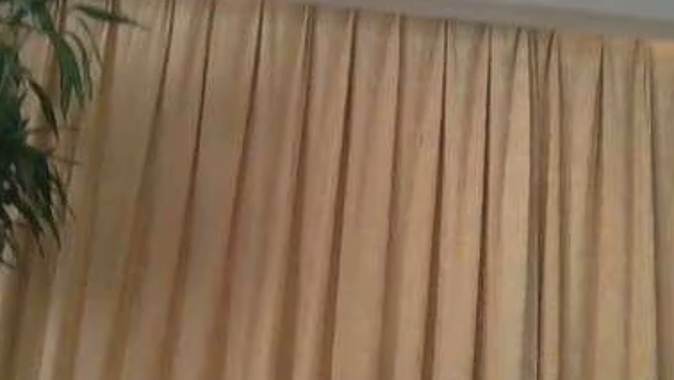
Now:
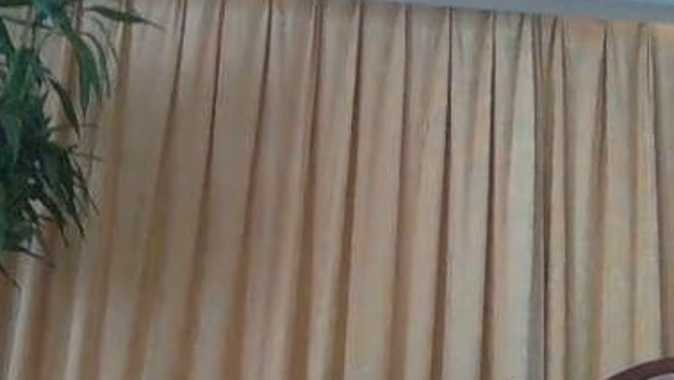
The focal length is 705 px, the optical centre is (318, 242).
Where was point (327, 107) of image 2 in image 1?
[317, 117]
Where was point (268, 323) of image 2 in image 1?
[252, 340]
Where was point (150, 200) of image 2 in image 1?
[132, 209]
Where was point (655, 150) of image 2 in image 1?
[651, 169]
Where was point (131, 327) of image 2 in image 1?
[108, 341]
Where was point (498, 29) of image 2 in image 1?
[494, 43]
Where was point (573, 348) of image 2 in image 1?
[566, 371]
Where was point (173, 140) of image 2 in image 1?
[158, 147]
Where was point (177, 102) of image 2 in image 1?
[162, 108]
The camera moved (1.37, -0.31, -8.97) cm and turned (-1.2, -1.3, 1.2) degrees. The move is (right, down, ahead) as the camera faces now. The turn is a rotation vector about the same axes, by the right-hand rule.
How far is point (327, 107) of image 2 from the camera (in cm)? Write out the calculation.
Same point in image 1: (317, 117)
Lens distortion: small
Without the rotation = (317, 117) rotated by (1.2, 1.3, -1.2) degrees = (330, 102)
Shift in y = 102 - 107 = -5 px, too small to triangulate
Depth by eye: about 259.2 cm
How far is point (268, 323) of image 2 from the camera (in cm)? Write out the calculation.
Same point in image 1: (252, 340)
Lens distortion: small
Without the rotation = (252, 340) rotated by (1.2, 1.3, -1.2) degrees = (270, 326)
Shift in y = 326 - 323 = 3 px, too small to triangulate
Depth by eye: about 246.3 cm
